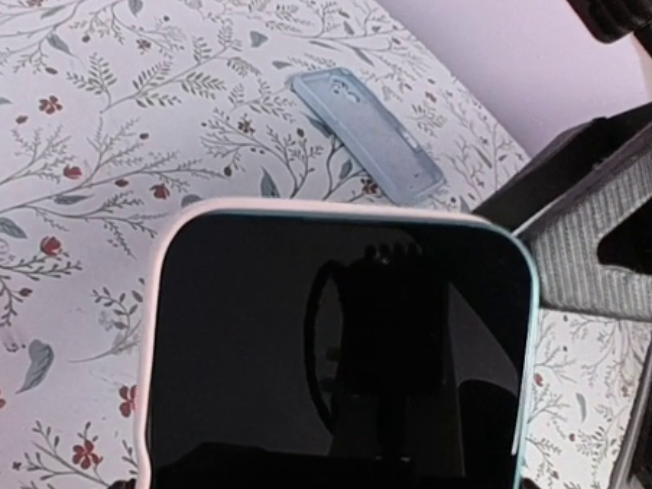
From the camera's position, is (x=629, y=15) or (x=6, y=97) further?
(x=6, y=97)

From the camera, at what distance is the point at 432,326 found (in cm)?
8.0

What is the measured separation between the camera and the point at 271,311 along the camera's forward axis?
0.080m

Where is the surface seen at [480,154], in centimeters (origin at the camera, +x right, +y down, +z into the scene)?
(16.8, -9.9, 51.4)

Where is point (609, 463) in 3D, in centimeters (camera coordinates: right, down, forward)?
(24.5, 18.6, 34.7)

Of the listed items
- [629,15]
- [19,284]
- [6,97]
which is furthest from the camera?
[6,97]

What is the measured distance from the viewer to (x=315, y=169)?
36.6 centimetres

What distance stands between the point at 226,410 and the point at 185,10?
0.428 m

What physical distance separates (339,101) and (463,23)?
0.312 metres

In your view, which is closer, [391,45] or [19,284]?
[19,284]

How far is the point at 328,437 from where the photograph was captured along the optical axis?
7.8 cm

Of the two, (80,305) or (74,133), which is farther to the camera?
(74,133)

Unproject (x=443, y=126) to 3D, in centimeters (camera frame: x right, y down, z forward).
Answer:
(12.5, -12.6, 50.8)

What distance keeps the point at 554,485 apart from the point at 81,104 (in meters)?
0.427

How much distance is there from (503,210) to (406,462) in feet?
0.267

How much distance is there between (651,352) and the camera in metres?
0.485

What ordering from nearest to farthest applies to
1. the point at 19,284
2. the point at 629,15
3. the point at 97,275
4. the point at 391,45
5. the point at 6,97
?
the point at 629,15
the point at 19,284
the point at 97,275
the point at 6,97
the point at 391,45

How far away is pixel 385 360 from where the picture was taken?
7.9cm

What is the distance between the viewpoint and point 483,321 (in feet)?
0.263

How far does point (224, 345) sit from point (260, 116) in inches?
12.48

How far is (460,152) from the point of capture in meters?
0.492

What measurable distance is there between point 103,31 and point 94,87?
0.075 metres

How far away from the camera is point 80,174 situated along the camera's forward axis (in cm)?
26.6
